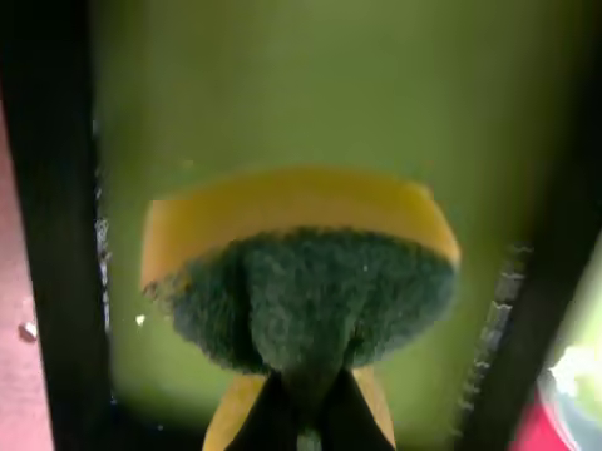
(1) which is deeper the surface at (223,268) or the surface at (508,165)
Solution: Between the surface at (223,268) and the surface at (508,165), the object deeper in the scene is the surface at (508,165).
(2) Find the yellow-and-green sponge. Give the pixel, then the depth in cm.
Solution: (302,282), 7.6cm
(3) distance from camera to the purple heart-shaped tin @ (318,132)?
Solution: I can't answer that: there isn't a purple heart-shaped tin in the photo.
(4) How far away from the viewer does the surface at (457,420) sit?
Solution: Along the camera's viewing axis, the surface at (457,420) is 19.2cm out.
